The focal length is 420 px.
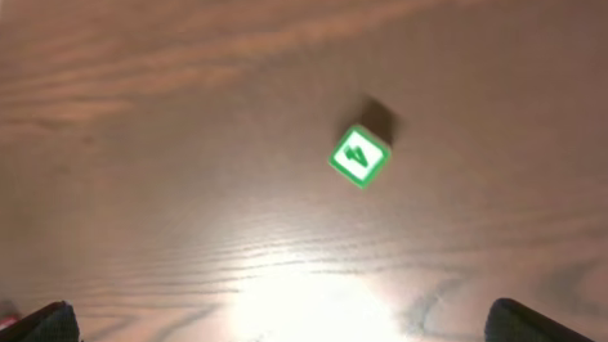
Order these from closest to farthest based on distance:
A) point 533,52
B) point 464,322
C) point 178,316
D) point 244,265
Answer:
point 533,52
point 464,322
point 244,265
point 178,316

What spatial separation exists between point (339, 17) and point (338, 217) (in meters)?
0.141

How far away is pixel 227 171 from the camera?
32.2cm

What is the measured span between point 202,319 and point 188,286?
0.031 meters

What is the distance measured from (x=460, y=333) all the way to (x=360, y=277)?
8.0cm

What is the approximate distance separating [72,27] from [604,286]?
43.2 centimetres

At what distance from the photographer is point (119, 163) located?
0.341 metres

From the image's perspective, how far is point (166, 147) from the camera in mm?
330

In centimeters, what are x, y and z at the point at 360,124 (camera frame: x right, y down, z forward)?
(3.8, -3.3, 29.6)

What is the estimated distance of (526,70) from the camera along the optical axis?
0.885 feet

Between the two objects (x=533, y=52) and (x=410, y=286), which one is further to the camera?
(x=410, y=286)

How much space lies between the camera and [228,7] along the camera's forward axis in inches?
11.89

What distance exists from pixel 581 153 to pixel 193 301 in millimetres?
302

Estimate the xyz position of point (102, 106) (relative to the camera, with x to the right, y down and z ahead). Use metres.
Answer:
(-0.168, -0.054, 0.336)

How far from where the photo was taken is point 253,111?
0.310 metres

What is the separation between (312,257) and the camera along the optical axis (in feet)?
1.045

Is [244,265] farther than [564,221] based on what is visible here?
Yes

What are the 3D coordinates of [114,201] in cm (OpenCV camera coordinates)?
(-16.4, 2.6, 34.8)

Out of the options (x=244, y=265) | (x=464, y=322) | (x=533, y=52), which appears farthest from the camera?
(x=244, y=265)

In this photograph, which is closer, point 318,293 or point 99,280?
point 318,293

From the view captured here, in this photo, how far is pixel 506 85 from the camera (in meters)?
0.273

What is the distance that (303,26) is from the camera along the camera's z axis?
0.962 ft
